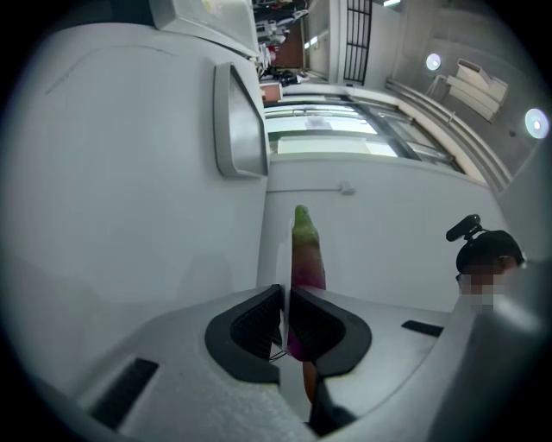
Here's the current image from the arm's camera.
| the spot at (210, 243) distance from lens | 21.7 cm |
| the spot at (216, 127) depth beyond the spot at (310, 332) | 12.9 cm |
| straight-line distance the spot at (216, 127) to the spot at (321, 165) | 83.1 cm |
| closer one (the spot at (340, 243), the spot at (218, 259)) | The spot at (218, 259) |
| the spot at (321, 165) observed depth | 88.0 cm |
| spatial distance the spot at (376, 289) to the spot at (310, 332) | 73.6 cm |
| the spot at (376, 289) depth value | 54.2 cm |
